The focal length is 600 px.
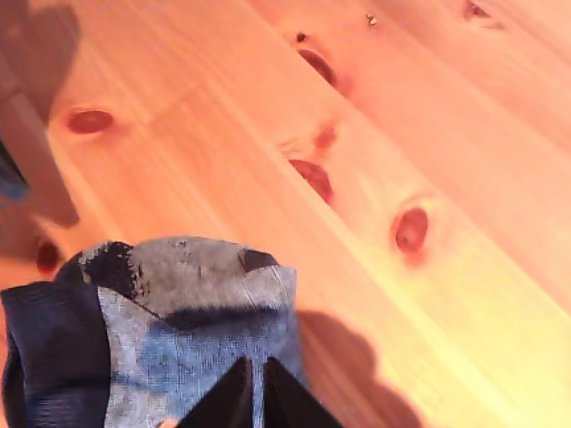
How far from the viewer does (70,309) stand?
9.59 inches

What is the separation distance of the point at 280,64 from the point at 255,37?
2.5cm

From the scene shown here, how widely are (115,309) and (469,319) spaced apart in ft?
0.51

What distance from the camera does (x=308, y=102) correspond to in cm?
33.4

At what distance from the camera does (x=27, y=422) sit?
8.84 inches

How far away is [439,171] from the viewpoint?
12.15 inches

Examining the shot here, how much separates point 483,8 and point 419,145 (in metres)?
0.10

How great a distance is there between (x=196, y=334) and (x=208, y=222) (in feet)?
0.27

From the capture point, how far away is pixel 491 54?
33.6 cm

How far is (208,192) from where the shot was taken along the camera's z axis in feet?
1.04

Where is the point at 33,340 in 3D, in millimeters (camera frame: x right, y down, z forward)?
(-101, 51, 233)

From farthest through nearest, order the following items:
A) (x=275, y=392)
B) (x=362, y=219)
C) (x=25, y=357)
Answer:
(x=362, y=219) > (x=25, y=357) > (x=275, y=392)

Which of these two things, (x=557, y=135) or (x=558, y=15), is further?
(x=558, y=15)

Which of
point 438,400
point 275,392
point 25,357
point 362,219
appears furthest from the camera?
point 362,219

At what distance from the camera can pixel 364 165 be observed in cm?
31.4

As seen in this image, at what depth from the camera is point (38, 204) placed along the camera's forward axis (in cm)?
32.2

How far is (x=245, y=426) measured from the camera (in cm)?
10.4

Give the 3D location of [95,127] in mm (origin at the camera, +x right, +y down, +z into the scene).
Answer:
(-108, -50, 341)

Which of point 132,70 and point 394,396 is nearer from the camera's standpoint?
point 394,396

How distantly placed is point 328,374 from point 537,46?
0.21m

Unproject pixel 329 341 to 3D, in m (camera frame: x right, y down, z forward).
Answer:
(0.020, 0.059, 0.276)

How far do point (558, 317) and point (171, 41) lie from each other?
25.7 cm

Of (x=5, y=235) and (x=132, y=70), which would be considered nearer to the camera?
(x=5, y=235)
